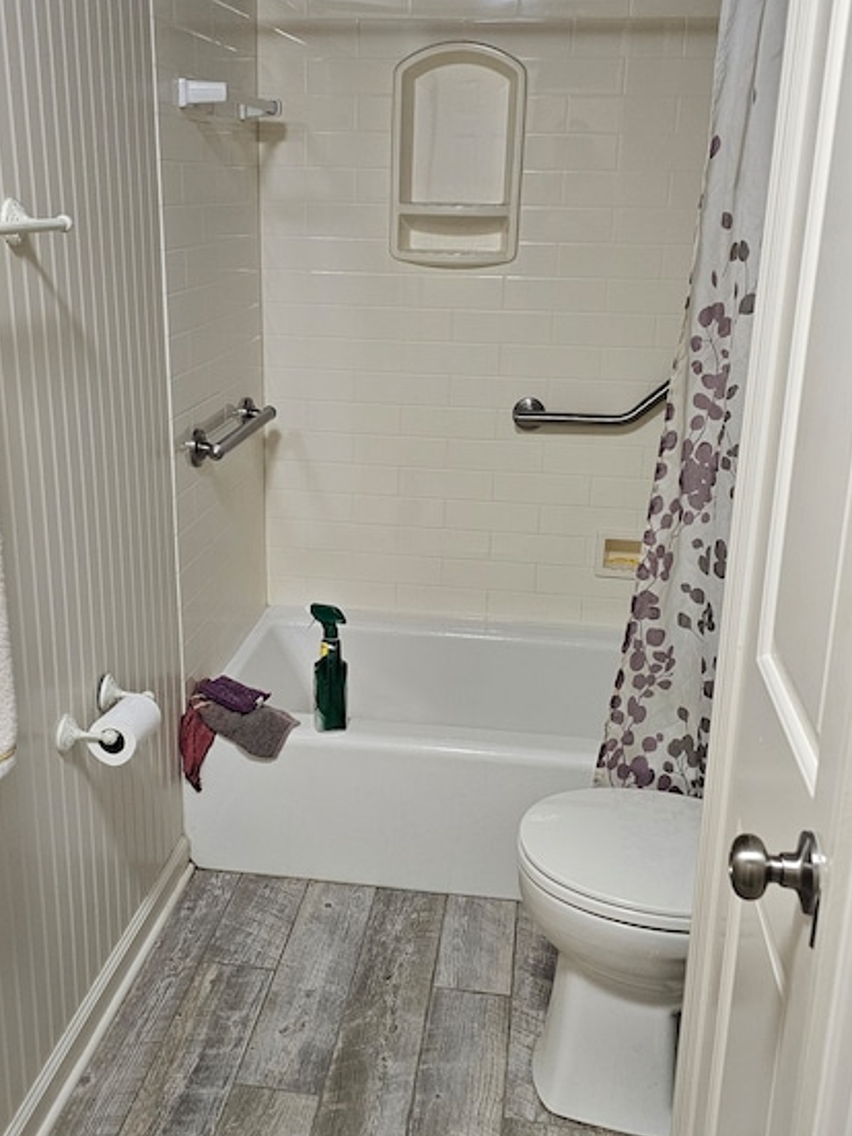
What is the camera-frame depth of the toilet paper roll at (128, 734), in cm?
206.8
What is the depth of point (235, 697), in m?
2.781
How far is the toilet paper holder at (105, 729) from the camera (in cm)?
203.9
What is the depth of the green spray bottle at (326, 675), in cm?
277.9
